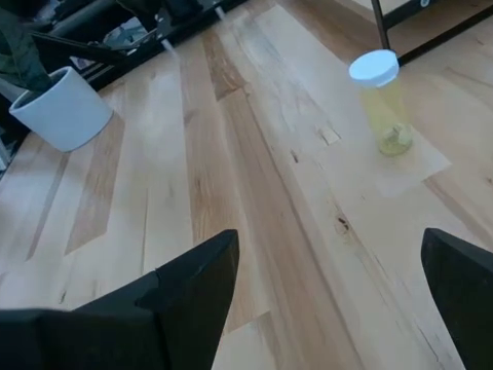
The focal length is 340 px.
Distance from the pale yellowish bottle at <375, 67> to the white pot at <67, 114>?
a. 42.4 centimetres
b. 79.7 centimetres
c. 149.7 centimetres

a. 42.4 centimetres

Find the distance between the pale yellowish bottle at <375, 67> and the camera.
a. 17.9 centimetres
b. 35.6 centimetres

a. 17.9 centimetres

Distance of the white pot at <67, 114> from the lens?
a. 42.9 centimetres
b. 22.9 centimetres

a. 42.9 centimetres

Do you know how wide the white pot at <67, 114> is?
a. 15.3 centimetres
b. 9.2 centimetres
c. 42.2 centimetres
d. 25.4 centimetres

b. 9.2 centimetres

